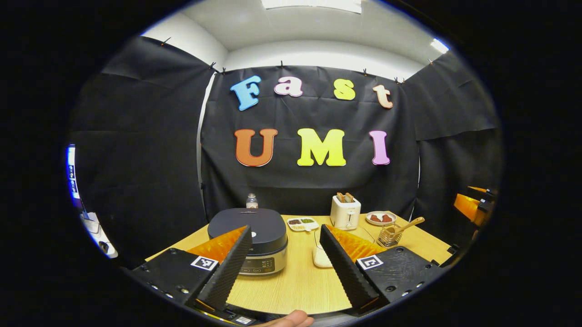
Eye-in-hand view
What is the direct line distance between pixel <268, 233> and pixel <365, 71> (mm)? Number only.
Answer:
1669
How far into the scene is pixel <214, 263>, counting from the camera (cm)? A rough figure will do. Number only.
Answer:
6
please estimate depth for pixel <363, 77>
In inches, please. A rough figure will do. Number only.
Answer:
41
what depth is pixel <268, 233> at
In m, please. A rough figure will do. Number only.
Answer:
0.32
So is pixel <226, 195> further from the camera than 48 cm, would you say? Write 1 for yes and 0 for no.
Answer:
1
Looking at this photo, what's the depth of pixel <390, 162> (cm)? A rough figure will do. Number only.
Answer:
99
